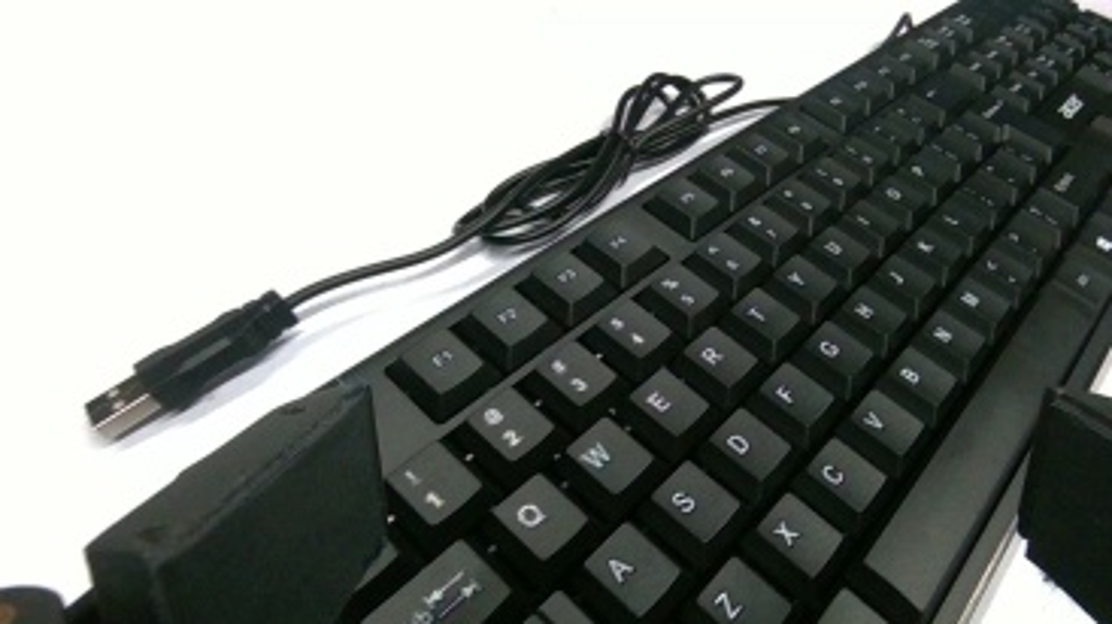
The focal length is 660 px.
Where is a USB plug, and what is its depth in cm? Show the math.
Position in the image: (195, 365)
Edges: (178, 342), (206, 392)
Size in the image = √((206 - 178)² + (392 - 342)²) = 57 px
Physical size ≈ 1.3 cm
Depth = focal length · physical size / size in the image = 660 · 1.3 / 57 = 15.1 cm
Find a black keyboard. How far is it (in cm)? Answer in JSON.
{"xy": [707, 419], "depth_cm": 14.3}
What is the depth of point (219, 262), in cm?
17.7
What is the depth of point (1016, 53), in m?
0.282
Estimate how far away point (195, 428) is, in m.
0.146
